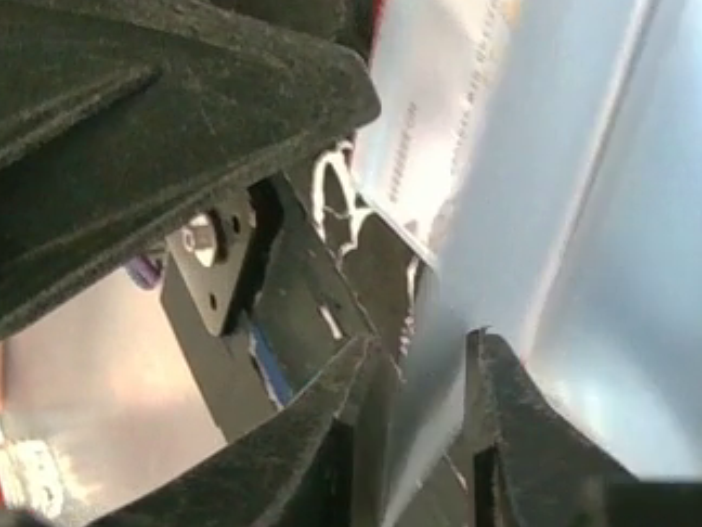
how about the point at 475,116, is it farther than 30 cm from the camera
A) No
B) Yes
A
